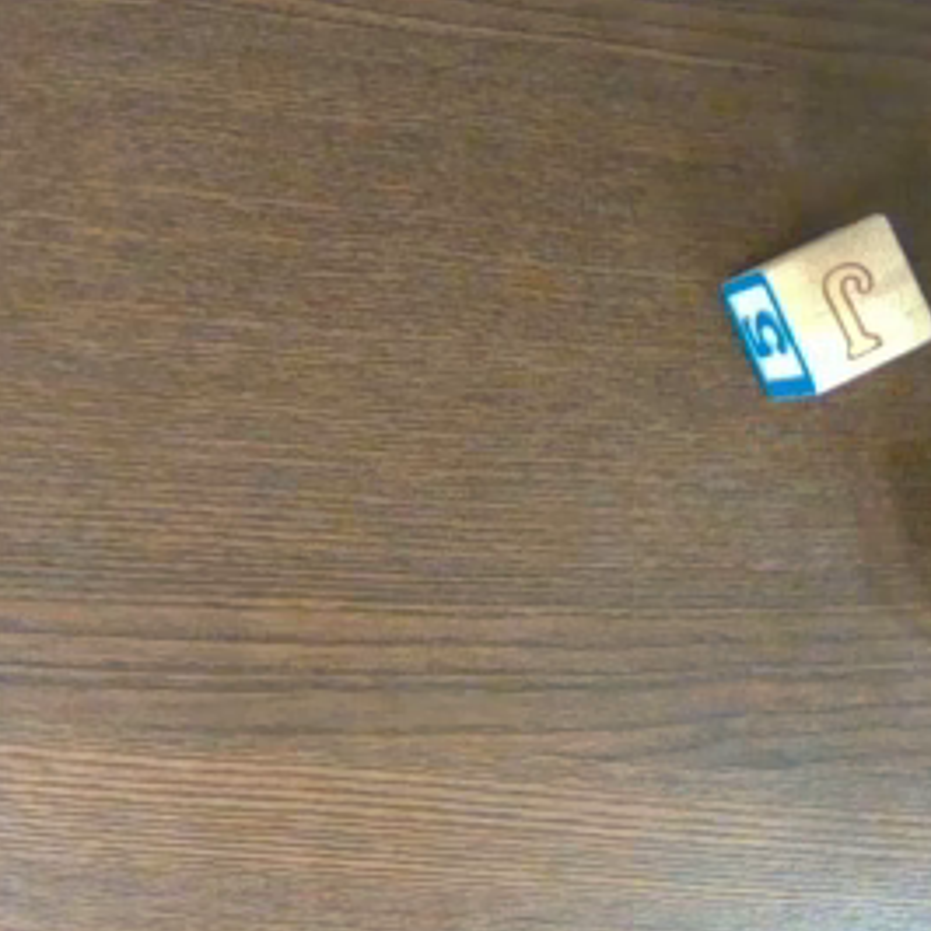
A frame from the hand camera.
Prompt: Determine the physical width of the pale-wood lettered cube at (834, 316). Answer in a sentence.
Response: The breadth of the pale-wood lettered cube at (834, 316) is about 3.9 cm.

Prompt: How far does the pale-wood lettered cube at (834, 316) lie from the point of view of this shot? Answer in a sentence.
Response: The pale-wood lettered cube at (834, 316) appears at a camera distance of 24.5 cm.

